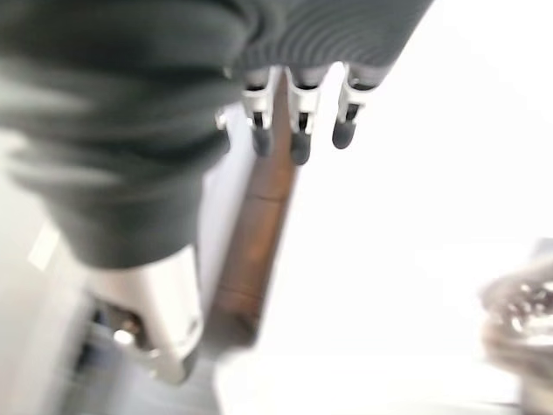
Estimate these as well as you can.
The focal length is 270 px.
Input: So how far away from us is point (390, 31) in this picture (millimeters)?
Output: 85 millimeters.
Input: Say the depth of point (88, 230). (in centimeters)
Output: I'd estimate 6.8 centimeters.
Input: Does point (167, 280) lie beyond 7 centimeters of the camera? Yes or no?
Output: yes
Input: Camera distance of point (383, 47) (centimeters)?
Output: Its depth is about 9.0 centimeters.
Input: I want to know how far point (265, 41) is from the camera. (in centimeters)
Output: Its depth is about 8.0 centimeters.
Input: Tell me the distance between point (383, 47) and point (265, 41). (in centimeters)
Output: That's roughly 3.8 centimeters.
